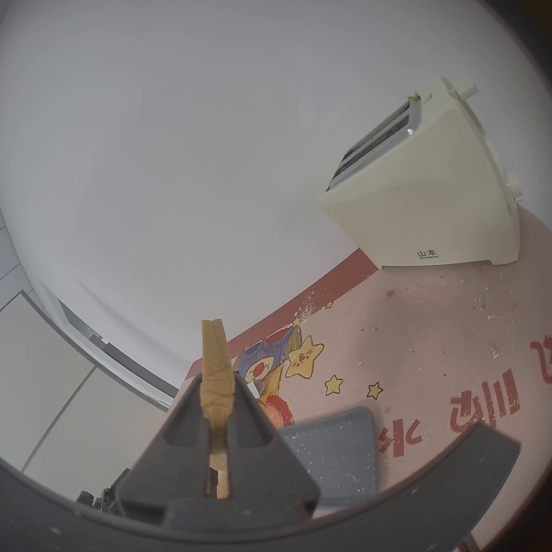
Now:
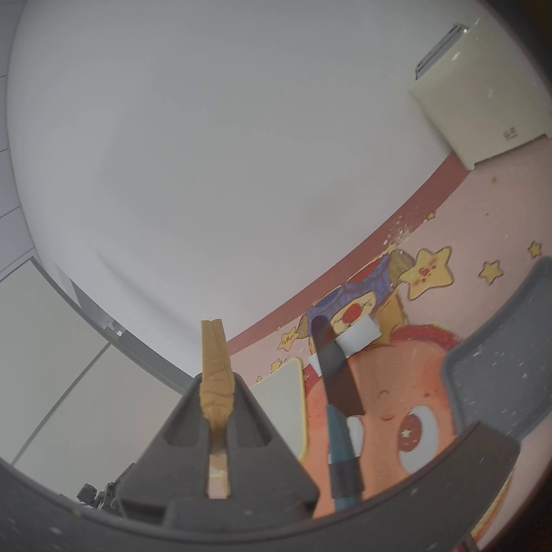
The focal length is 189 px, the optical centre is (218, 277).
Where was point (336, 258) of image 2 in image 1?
[266, 313]
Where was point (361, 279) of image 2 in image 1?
[272, 341]
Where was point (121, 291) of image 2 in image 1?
[103, 314]
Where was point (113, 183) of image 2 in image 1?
[87, 235]
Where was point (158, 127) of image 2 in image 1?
[117, 201]
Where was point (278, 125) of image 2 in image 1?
[209, 214]
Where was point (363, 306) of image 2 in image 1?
[265, 366]
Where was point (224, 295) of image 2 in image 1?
[186, 328]
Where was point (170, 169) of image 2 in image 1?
[131, 235]
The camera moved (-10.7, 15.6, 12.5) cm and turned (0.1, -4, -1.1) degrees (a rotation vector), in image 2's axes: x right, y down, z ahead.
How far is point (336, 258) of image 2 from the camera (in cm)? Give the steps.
In image 1: (266, 313)
Lens distortion: too large to triangulate
Depth ≈ 41.1 cm
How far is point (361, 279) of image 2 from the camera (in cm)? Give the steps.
In image 1: (272, 341)
Lens distortion: too large to triangulate
Depth ≈ 30.0 cm
